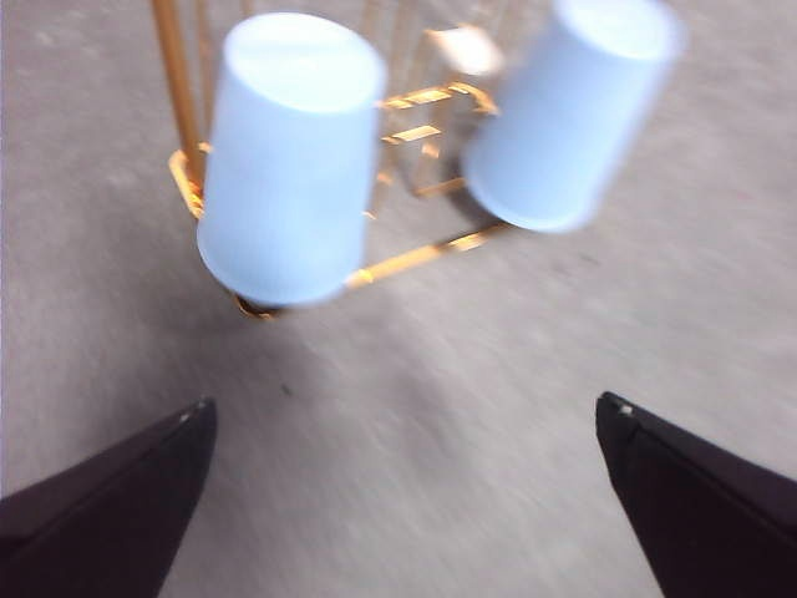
Please check if the fingers are aligned to the pale blue cup at (294, 137) within 0.04 meters. Return JSON.
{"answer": false}

Range to the pale blue cup at (294, 137) (meters)? A rough figure will do. Return JSON.
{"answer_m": 0.21}

